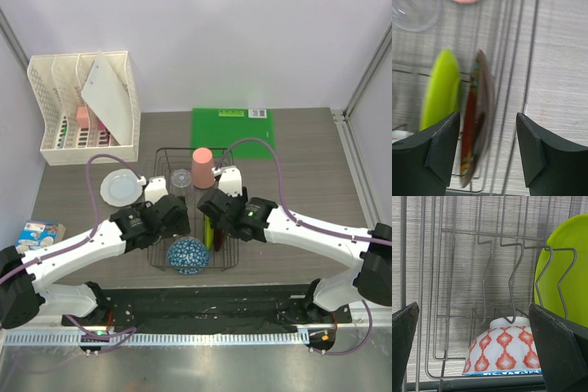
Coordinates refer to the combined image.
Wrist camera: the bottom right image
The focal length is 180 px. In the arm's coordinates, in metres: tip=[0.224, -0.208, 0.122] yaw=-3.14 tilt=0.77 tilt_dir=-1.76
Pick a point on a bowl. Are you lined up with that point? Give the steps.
Bowl: pixel (504, 351)
Going straight down, the gripper lands at: (461, 290)
Error right in the image ≈ 0.029 m
Error up in the image ≈ -0.043 m
Image right, in the arm's axes = (cos(yaw), sin(yaw)) = (cos(-3.14), sin(-3.14)) = (-1.000, -0.002)
Image up, in the arm's axes = (-sin(yaw), cos(yaw)) = (0.002, -1.000)
Move = error right × image right + error up × image up = 0.029 × (-1.000, -0.002) + (-0.043) × (0.002, -1.000) = (-0.029, 0.043) m
Target = tip + move = (0.224, -0.208) + (-0.029, 0.043) = (0.195, -0.165) m
Distance to move = √((-0.029)² + 0.043²) = 0.052 m
Lined up (within 0.02 m)? 0.052 ≥ 0.02, so no
